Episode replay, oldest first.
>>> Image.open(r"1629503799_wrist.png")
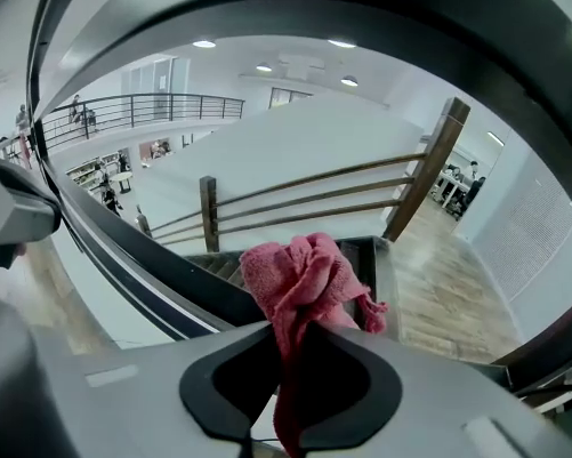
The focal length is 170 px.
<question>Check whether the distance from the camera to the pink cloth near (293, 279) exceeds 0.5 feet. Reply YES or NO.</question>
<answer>NO.</answer>
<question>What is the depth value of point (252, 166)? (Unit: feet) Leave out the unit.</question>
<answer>5</answer>
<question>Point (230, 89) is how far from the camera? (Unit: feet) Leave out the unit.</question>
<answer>18</answer>
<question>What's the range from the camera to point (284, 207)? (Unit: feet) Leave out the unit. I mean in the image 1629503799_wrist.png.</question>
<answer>5</answer>
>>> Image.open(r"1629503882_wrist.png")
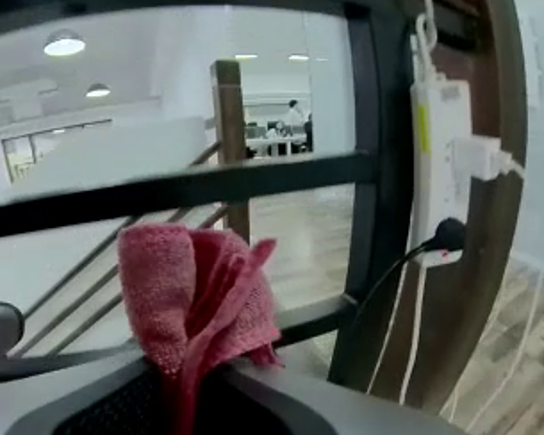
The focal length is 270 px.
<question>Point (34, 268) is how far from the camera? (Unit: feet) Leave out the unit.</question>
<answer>4</answer>
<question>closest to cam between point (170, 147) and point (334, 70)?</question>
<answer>point (170, 147)</answer>
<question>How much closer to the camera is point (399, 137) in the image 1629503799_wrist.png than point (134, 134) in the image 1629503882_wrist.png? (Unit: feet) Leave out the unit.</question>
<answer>1</answer>
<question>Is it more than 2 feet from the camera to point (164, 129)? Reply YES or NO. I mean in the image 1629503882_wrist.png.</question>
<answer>YES.</answer>
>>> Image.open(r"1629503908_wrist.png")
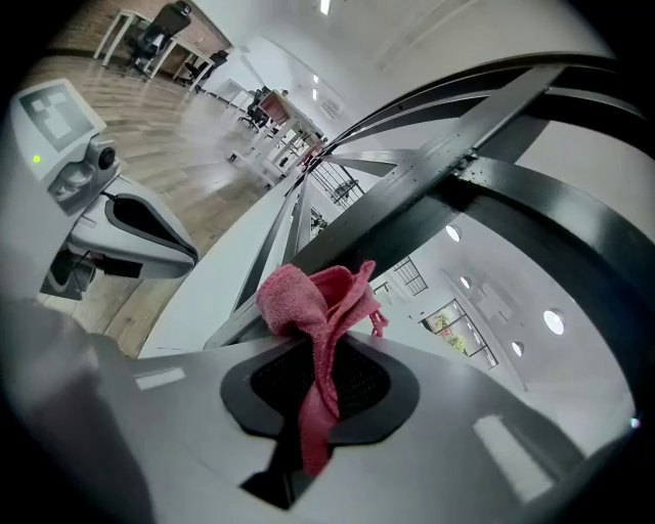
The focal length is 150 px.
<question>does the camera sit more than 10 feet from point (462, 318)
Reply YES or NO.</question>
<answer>YES.</answer>
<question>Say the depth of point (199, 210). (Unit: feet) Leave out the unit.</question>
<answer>2</answer>
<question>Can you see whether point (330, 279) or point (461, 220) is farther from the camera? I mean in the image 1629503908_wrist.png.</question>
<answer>point (461, 220)</answer>
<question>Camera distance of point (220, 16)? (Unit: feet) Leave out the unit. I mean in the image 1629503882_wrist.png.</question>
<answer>7</answer>
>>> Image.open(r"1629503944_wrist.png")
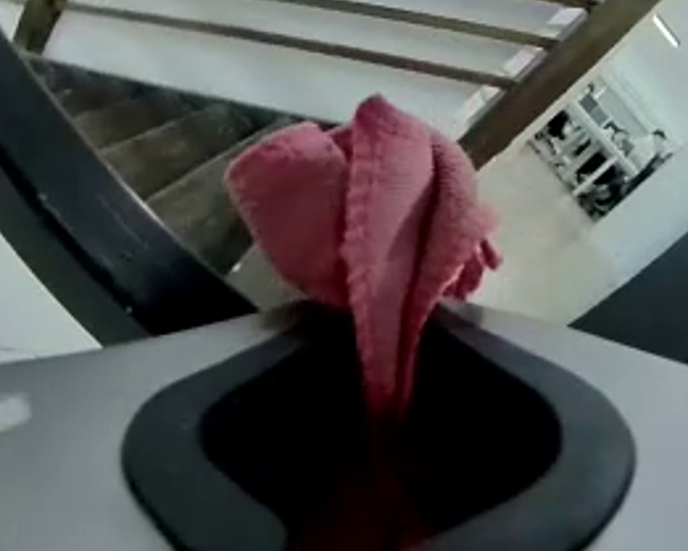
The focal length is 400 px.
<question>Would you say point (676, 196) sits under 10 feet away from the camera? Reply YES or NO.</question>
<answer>YES.</answer>
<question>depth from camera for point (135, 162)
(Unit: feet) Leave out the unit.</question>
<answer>3</answer>
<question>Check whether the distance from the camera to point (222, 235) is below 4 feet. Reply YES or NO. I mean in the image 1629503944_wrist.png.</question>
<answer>YES.</answer>
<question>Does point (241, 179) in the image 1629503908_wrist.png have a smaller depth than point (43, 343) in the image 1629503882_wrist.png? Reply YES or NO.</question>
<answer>YES.</answer>
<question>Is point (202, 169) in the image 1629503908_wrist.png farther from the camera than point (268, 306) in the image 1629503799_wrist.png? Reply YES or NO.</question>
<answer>YES.</answer>
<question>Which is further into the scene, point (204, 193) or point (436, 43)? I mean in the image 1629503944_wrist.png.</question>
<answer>point (436, 43)</answer>
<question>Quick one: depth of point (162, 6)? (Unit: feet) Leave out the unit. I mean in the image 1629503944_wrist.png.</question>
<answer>4</answer>
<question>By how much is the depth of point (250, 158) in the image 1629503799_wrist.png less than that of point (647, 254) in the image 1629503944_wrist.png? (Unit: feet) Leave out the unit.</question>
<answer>3</answer>
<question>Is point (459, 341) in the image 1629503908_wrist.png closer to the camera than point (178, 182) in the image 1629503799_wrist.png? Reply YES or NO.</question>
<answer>NO.</answer>
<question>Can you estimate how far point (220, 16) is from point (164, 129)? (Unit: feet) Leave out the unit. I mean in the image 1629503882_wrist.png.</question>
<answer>5</answer>
